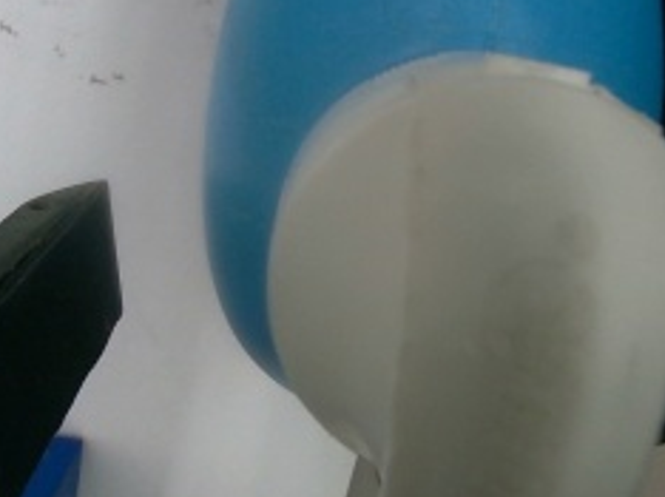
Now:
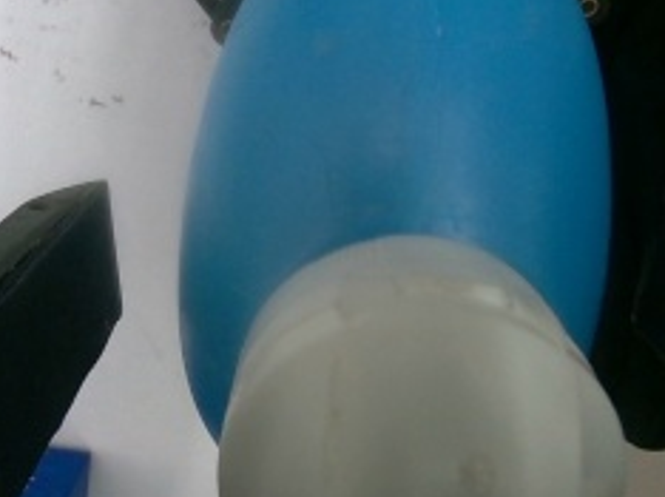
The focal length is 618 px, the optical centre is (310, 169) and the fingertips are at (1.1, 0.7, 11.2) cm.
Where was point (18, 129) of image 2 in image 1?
[16, 105]
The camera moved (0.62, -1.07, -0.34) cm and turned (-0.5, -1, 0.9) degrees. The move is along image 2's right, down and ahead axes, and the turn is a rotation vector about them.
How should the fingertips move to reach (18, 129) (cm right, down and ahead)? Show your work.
In image 1: (16, 105)
Lens distortion: small
With the camera's turn undone = (16, 105) rotated by (0.5, 1, -0.9) degrees = (28, 105)
Parallax in y = 105 - 129 = -24 px
Pixels from centre = 105 - 169 = -64 px
Depth = (focal length * move down - pixels from centre * move ahead) / parallax = (618 * (-1.07) - (-64) * (-0.34)) / (-24) = (-661.26 - 21.76) / (-24) = -683.02 / (-24) = 28.5 cm
Right of the camera = (x - centre x) * depth / focal length = (18 - 310) * 28.5 / 618 = -13.5 cm
Down from the camera = (y - centre y) * depth / focal length = (129 - 169) * 28.5 / 618 = -1.8 cm
Offset = (right, down, depth) - fingertips = (-13.5, -1.8, 28.5) - (1.1, 0.7, 11.2) = (-14.6, -2.5, 17.3) cm
Between the fingers? no
